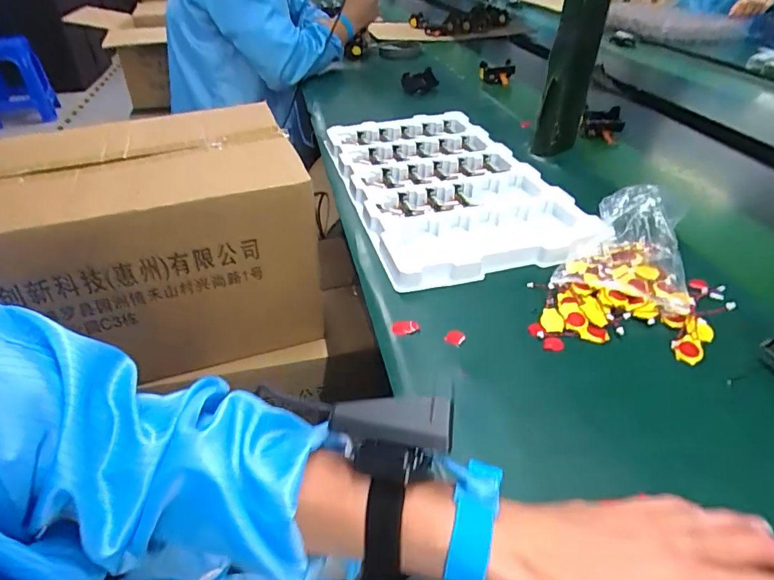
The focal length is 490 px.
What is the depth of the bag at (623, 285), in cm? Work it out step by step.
Edges: (533, 326), (712, 327)
Actual span ≈ 17.0 cm
Span in pixels = √((712 - 533)² + (327 - 326)²) = 179 px
Distance = focal length × actual span / span in pixels = 490 × 17.0 / 179 = 46.5 cm
